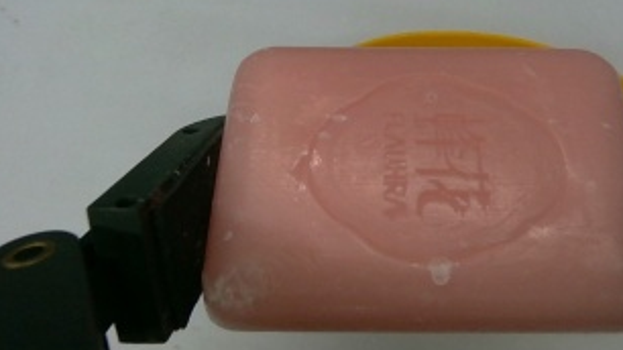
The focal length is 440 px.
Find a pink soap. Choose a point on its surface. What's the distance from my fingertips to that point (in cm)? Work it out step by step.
Where the fingertips would meet: at (415, 149), depth ≈ 11.2 cm
Pink soap: at (432, 208), depth ≈ 7.0 cm
Forward = object depth - fingertip depth = 7.0 - 11.2 = -4.2 cm
Right of the fingertips ≈ 0.0 cm
Down from the fingertips ≈ 0.7 cm
Distance = √(forward² + right² + down²) = √((-4.2)² + 0.0² + 0.7²) = 4.3 cm
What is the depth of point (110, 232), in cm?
6.3
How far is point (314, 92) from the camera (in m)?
0.080
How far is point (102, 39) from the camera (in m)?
0.231
